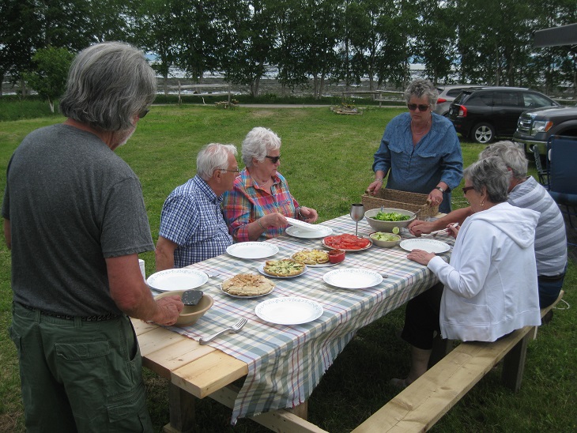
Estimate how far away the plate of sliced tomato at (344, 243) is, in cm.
303.7
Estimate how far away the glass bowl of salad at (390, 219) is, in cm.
336.1
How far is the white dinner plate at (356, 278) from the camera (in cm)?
250.6
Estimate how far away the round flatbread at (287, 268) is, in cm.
260.0
